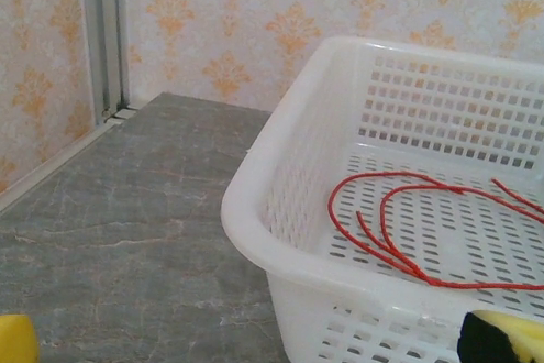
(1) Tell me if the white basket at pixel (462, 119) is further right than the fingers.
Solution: yep
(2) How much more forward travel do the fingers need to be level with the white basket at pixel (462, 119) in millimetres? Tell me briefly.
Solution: The white basket at pixel (462, 119): 325 mm.
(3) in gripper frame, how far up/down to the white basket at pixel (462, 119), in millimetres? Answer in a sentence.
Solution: Shift 57 mm down.
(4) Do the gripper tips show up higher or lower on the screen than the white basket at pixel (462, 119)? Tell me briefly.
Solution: The gripper tips are lower in the photo.
